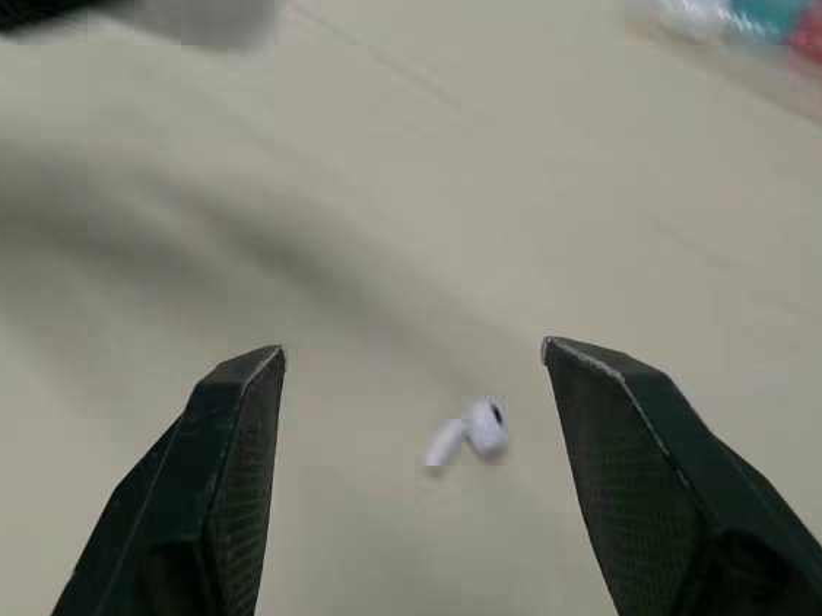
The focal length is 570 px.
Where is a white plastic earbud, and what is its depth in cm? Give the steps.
Position in the image: (479, 425)
Endpoints: (434, 439), (504, 424)
Size in the image = √((504 − 434)² + (439 − 424)²) = 72 px
True size ≈ 2.4 cm
Distance = focal length × true size ÷ size in the image = 570 × 2.4 ÷ 72 = 19.0 cm
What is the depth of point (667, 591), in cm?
6.4
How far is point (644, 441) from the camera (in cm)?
6.8
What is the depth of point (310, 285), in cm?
22.4
